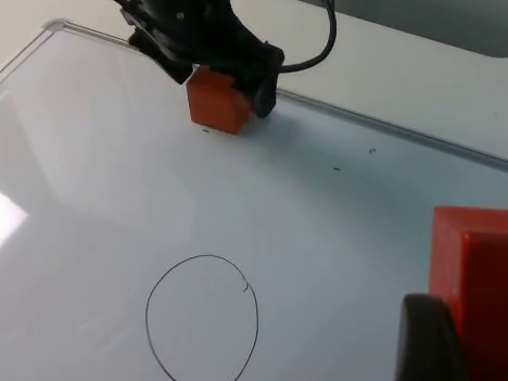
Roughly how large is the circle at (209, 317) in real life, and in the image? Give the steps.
Actual size ≈ 9.4 cm
Edges: (160, 367), (246, 281)
Size in pixels = √((246 − 160)² + (367 − 281)²) = 122 px
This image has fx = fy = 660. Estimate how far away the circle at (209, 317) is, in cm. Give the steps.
Depth = focal length × actual size ÷ size in pixels = 660 × 9.4 ÷ 122 = 50.9 cm
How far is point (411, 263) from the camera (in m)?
0.576
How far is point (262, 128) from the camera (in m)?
0.672
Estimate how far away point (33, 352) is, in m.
0.514
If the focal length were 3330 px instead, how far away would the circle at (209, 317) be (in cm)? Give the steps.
Depth = focal length × actual size ÷ size in pixels = 3330 × 9.4 ÷ 122 = 256.6 cm
